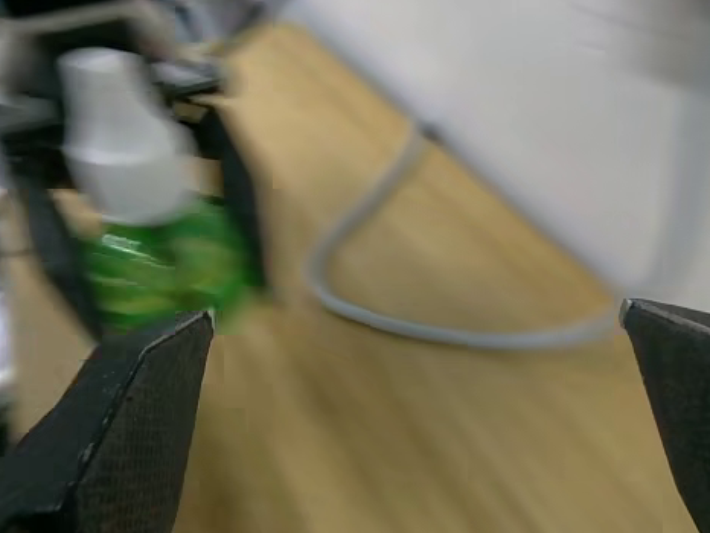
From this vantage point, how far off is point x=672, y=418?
Approximately 8.7 centimetres
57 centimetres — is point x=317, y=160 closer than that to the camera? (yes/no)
Yes
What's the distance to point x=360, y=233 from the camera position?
Approximately 35.4 centimetres
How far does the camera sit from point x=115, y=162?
Approximately 15.4 centimetres
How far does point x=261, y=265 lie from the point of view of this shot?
Approximately 18.9 centimetres
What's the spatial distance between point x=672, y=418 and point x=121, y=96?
Approximately 14.0 centimetres
